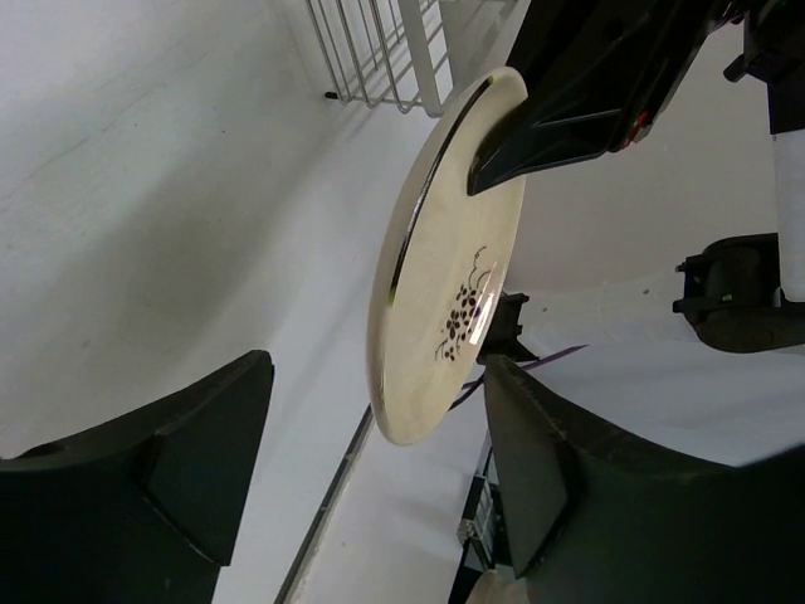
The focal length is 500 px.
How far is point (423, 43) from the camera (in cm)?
32.6
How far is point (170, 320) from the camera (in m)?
0.30
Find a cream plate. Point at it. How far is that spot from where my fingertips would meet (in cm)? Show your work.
Where the fingertips would meet: at (375, 362), depth ≈ 14.9 cm
Cream plate: at (448, 244), depth ≈ 21.7 cm
Ahead = object depth - fingertip depth = 21.7 - 14.9 = 6.8 cm
Right of the fingertips ≈ 3.0 cm
Down from the fingertips ≈ -4.4 cm
Total distance = √(ahead² + right² + down²) = √(6.8² + 3.0² + (-4.4)²) = 8.6 cm
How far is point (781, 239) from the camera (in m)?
0.36
